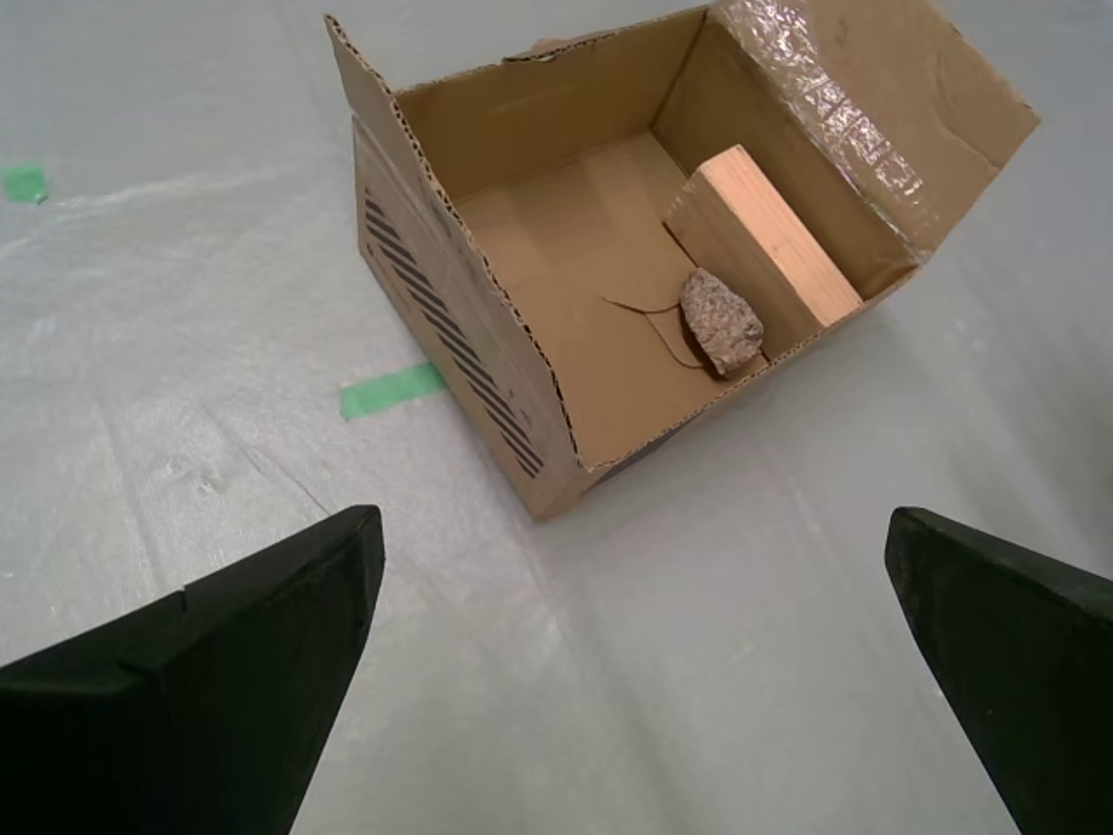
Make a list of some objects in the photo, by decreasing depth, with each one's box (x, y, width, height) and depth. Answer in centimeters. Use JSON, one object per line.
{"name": "cardboard box", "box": [327, 0, 711, 520], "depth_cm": 44.8}
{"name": "rough brown stone", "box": [682, 268, 81, 109], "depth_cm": 43.0}
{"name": "wooden block", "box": [664, 146, 199, 212], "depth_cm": 41.8}
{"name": "green tape strip", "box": [341, 364, 104, 55], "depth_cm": 38.9}

